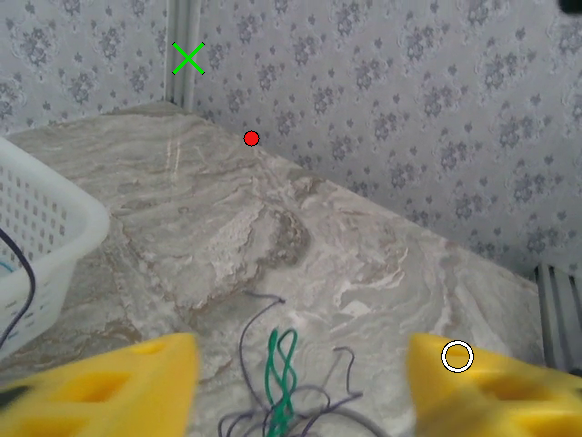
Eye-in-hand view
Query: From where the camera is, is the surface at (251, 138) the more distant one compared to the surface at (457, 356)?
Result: Yes.
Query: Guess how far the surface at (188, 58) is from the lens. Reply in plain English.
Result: From the viewpoint of this photo, the surface at (188, 58) is 0.689 meters away.
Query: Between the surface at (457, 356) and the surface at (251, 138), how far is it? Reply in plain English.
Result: The surface at (457, 356) lies at a distance from the surface at (251, 138) of about 0.676 meters.
